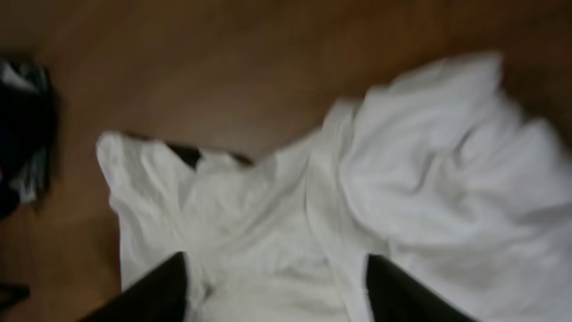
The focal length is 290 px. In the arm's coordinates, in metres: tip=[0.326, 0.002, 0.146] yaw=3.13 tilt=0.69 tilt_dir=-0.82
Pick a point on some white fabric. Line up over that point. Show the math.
White fabric: at (425, 182)
Spot straight below the gripper: (379, 214)
Error right in the picture ~ 0.034 m
Error up in the picture ~ 0.024 m
Picture right, in the arm's axes = (cos(yaw), sin(yaw)) = (cos(3.13), sin(3.13)) = (-1.000, 0.012)
Picture up, in the arm's axes = (-sin(yaw), cos(yaw)) = (-0.012, -1.000)
Move = error right * picture right + error up * picture up = 0.034 * (-1.000, 0.012) + 0.024 * (-0.012, -1.000) = (-0.034, -0.024) m
Goal = tip + move = (0.326, 0.002) + (-0.034, -0.024) = (0.292, -0.022) m
Length of the move = sqrt((-0.034)**2 + (-0.024)**2) = 0.042 m
Lined up to begin with (within 0.02 m)? 0.042 >= 0.02, so no
